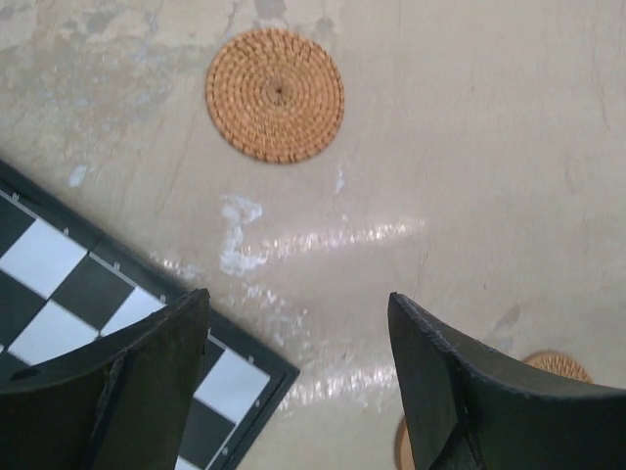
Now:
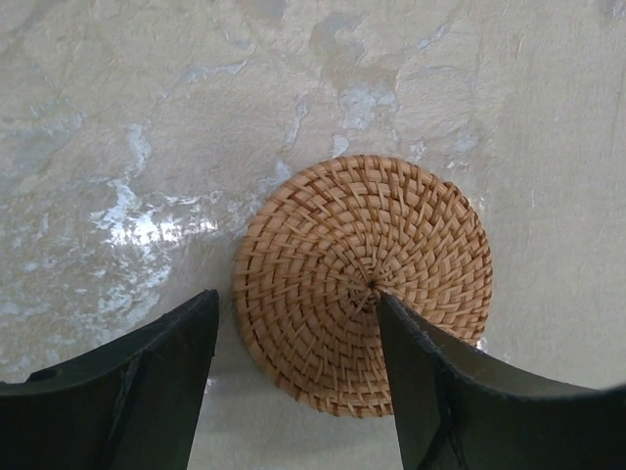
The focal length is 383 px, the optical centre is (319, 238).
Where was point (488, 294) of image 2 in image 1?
[342, 98]
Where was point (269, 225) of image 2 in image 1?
[223, 59]
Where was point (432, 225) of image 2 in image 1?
[308, 62]
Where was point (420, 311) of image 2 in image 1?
[306, 105]
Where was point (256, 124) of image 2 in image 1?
[213, 14]
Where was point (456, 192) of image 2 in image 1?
[318, 47]
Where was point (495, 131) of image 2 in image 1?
[337, 21]
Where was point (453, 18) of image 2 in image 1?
out of view
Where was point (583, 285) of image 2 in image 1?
[396, 99]
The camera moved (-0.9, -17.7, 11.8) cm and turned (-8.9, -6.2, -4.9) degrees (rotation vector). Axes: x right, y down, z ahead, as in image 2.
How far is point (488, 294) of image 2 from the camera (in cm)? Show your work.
Same point in image 1: (342, 98)
Lens distortion: small
Without the rotation = (342, 98) rotated by (8.9, 6.2, 4.9) degrees = (403, 28)
Disparity in y = 28 − 294 = -266 px
Pixels from centre = 28 − 238 = -210 px
Depth = (focal length × move down − pixels from centre × move ahead) ÷ disparity = (383 × (-17.7) − (-210) × 11.8) ÷ (-266) = (-6779.1 − (-2478)) ÷ (-266) = -4301.1 ÷ (-266) = 16.2 cm
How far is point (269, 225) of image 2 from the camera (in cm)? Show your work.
Same point in image 1: (223, 59)
Lens distortion: small
Without the rotation = (223, 59) rotated by (8.9, 6.2, 4.9) degrees = (279, -22)
Disparity in y = -22 − 225 = -247 px
Pixels from centre = -22 − 238 = -260 px
Depth = (focal length × move down − pixels from centre × move ahead) ÷ disparity = (383 × (-17.7) − (-260) × 11.8) ÷ (-247) = (-6779.1 − (-3068)) ÷ (-247) = -3711.1 ÷ (-247) = 15.0 cm
